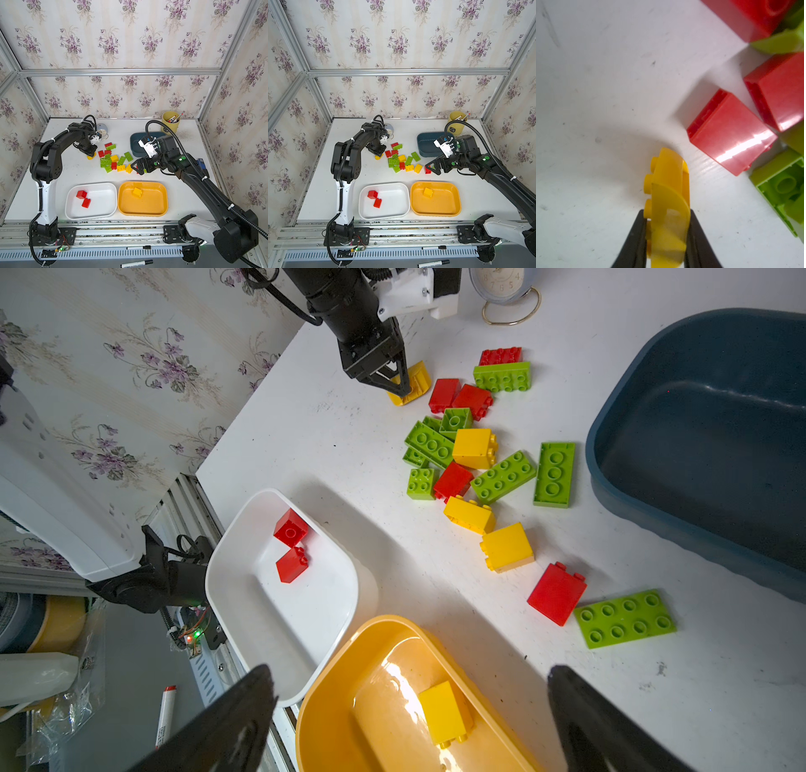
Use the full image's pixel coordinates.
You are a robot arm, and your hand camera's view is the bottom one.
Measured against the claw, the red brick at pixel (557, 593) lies right.
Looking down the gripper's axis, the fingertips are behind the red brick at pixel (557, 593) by 12.2 cm.
